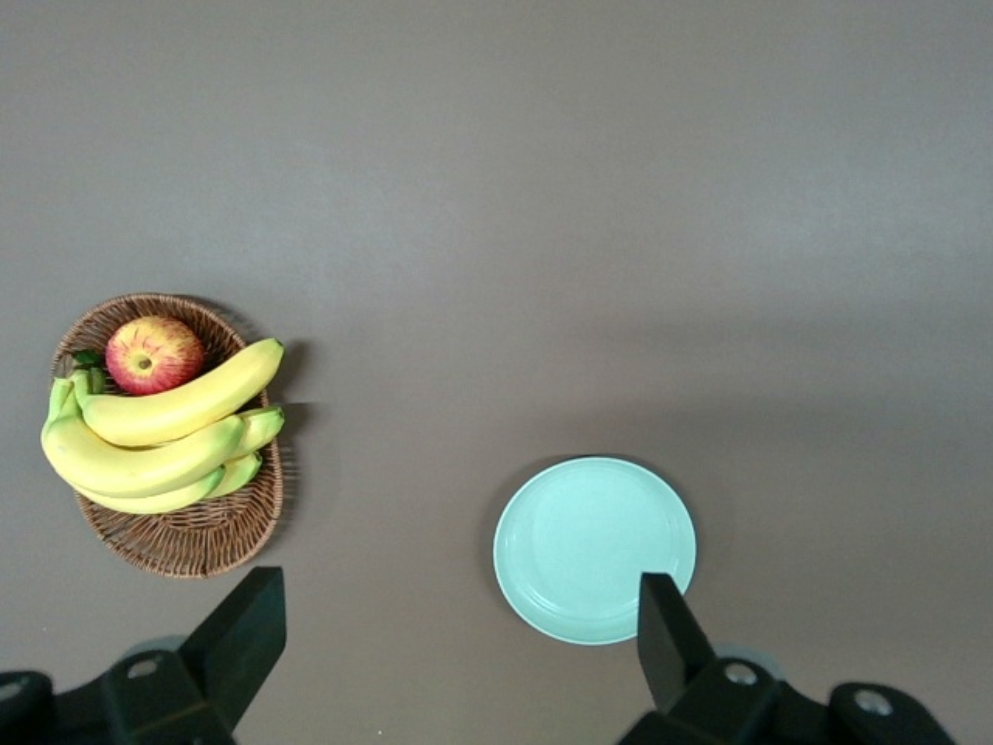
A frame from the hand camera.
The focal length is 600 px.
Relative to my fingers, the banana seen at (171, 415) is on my left.
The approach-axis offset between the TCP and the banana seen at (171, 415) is 34.3 cm.
